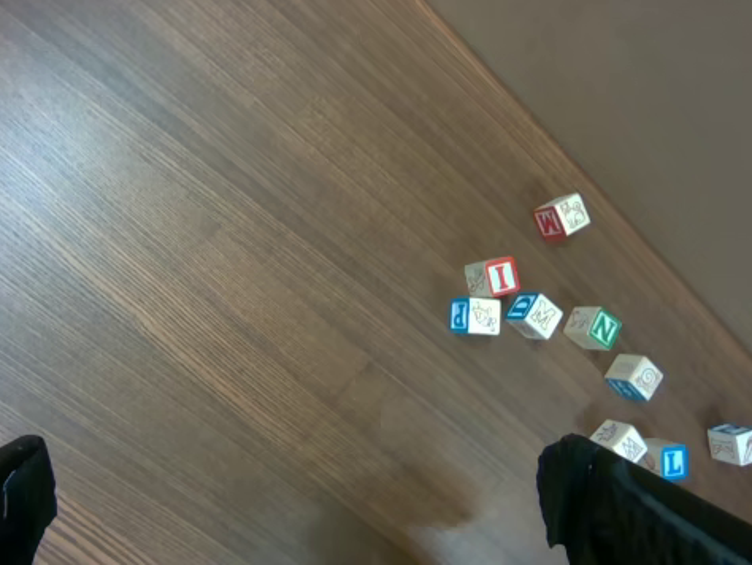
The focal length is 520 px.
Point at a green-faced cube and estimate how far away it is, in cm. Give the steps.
Position in the image: (592, 329)
Opposite edges: (583, 346), (602, 309)
Span in the image = √((602 − 583)² + (346 − 309)²) = 42 px
Actual span ≈ 3.8 cm
Depth = focal length × actual span ÷ span in the image = 520 × 3.8 ÷ 42 = 47.0 cm
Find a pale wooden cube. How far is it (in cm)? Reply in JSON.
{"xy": [616, 435], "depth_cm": 46.8}
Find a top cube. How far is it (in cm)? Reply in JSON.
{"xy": [560, 216], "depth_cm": 45.9}
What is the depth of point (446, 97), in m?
0.472
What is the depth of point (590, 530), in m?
0.083
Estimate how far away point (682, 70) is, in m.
0.374
